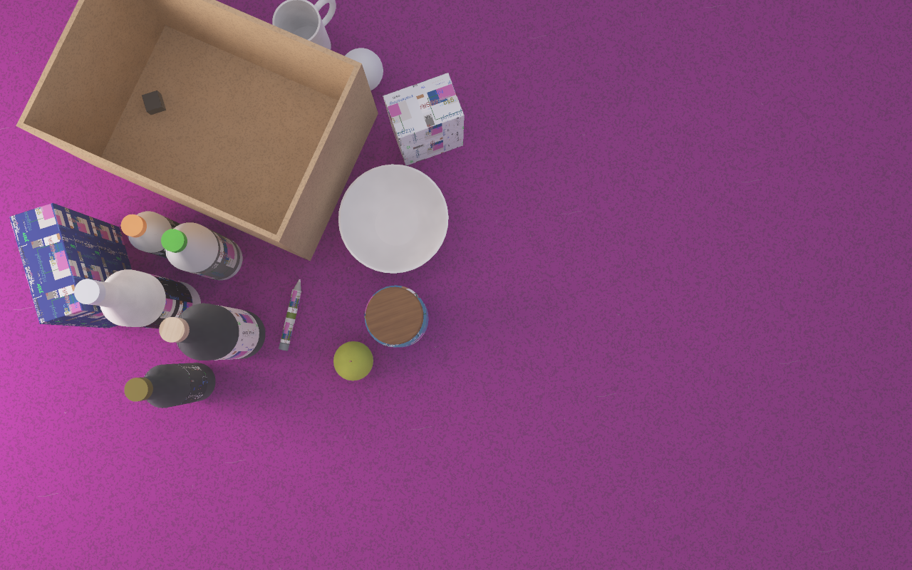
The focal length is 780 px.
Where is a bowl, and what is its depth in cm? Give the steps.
Location: (393, 219)
Edges: (338, 219), (447, 219)
Apparent size = 447 - 338 = 109 px
True size ≈ 16.6 cm
Depth = focal length · true size / apparent size = 780 · 16.6 / 109 = 118.8 cm
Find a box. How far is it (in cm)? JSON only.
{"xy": [66, 261], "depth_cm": 102.6}
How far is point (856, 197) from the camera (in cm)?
124.3
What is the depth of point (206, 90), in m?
1.25
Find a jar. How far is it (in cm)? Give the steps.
Location: (396, 316)
Edges: (365, 316), (427, 316)
Apparent size = 427 - 365 = 62 px
True size ≈ 8.9 cm
Depth = focal length · true size / apparent size = 780 · 8.9 / 62 = 112.0 cm
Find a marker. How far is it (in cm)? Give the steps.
Location: (291, 317)
Edges: (283, 350), (299, 279)
Apparent size = √((299 - 283)² + (350 - 279)²) = 73 px
True size ≈ 11.2 cm
Depth = focal length · true size / apparent size = 780 · 11.2 / 73 = 119.7 cm
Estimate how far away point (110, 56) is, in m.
1.15
